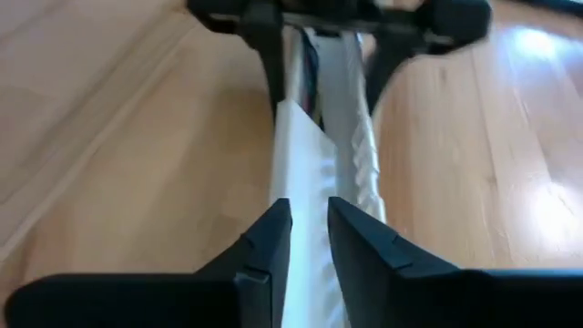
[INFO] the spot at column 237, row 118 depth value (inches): 8.6
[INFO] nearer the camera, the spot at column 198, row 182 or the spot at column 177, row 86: spot at column 198, row 182
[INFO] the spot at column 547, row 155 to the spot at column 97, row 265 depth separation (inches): 3.3
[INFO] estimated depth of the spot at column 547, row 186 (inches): 8.5
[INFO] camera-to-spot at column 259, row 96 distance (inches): 9.2
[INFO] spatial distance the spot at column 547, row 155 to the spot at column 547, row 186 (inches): 1.3
